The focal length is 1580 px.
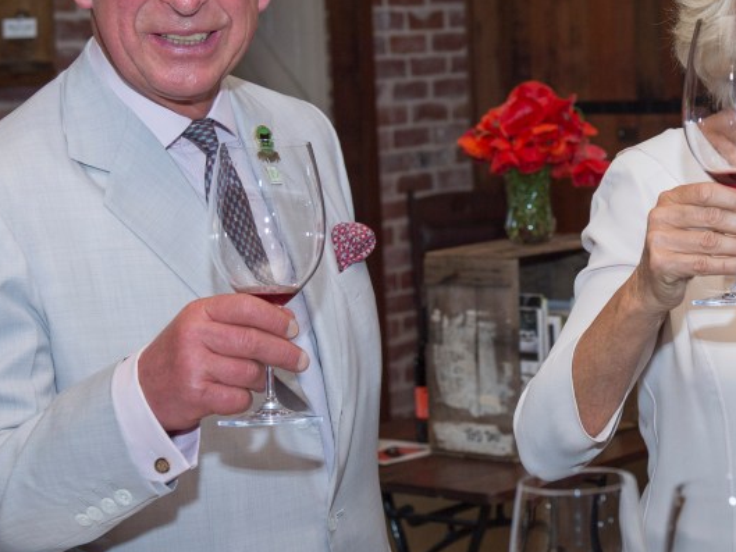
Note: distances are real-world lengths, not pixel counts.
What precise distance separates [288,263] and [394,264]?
5.01 metres

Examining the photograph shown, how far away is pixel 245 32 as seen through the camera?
1.94 meters

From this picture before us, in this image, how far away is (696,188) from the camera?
1553 mm

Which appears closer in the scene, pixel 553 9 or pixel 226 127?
pixel 226 127

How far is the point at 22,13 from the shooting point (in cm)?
505

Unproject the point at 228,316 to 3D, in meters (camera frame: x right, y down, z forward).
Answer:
(-0.13, 0.04, 1.45)

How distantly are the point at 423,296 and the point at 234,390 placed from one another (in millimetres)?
1983

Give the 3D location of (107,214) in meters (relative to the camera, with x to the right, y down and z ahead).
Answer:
(-0.30, -0.07, 1.84)

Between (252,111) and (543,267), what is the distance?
5.03ft

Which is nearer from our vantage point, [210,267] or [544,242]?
[210,267]

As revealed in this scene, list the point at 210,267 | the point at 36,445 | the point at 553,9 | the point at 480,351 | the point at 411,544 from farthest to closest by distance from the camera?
the point at 553,9
the point at 411,544
the point at 480,351
the point at 210,267
the point at 36,445

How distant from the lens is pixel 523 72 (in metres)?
7.03

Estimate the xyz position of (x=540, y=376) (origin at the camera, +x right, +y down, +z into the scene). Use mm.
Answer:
(201, 117, 1844)

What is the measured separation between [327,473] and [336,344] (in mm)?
156

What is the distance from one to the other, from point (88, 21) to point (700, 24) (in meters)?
4.06

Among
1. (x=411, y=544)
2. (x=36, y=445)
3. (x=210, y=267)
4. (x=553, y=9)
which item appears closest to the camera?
(x=36, y=445)

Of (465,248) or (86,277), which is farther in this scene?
(465,248)

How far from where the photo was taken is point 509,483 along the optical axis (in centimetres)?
310

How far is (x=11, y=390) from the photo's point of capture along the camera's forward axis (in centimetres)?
169

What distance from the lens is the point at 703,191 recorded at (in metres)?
1.54

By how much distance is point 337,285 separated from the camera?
199 cm

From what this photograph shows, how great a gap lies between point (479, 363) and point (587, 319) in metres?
1.41

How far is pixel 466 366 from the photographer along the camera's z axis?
325 cm
